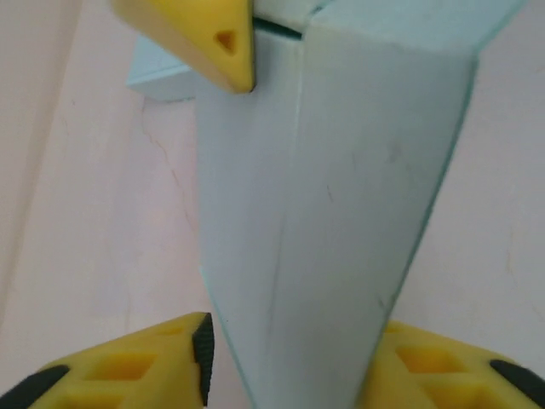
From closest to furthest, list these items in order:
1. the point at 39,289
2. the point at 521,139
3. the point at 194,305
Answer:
1. the point at 521,139
2. the point at 194,305
3. the point at 39,289

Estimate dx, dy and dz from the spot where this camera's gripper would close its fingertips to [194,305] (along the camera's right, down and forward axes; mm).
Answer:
(-62, 44, 166)

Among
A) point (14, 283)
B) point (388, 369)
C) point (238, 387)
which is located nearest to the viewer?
point (388, 369)

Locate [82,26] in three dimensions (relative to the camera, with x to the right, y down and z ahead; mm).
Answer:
(-274, -255, 477)

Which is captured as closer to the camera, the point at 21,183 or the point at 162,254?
the point at 162,254

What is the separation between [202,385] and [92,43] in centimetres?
50.3

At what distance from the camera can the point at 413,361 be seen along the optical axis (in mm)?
71

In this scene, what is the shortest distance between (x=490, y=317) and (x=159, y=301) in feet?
0.78

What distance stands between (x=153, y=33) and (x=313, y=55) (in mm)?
39

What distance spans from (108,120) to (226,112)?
342 mm

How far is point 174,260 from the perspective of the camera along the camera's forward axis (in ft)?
0.93

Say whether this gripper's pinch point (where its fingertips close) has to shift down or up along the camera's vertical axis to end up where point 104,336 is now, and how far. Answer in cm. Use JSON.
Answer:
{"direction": "down", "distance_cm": 9.3}

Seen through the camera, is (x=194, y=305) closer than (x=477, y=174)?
No

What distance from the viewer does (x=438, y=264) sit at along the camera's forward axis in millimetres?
167

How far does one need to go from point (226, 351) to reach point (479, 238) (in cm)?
17.6

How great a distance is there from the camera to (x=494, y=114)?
16.4cm

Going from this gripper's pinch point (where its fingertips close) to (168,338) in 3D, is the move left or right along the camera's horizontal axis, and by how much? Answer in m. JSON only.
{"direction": "left", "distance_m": 0.025}

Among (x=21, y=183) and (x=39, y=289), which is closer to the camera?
(x=39, y=289)

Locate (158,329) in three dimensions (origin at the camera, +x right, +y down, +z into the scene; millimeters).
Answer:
(-27, 30, 80)

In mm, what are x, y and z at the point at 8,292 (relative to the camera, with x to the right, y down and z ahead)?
(-376, 126, 470)

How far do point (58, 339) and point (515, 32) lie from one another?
0.48m

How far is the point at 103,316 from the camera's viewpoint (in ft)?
1.08

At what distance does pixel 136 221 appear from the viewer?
322 mm

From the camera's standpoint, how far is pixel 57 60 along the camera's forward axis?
49.0 centimetres

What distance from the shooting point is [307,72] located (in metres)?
0.06

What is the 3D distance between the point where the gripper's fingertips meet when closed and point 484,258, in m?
0.12

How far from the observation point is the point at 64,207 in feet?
1.36
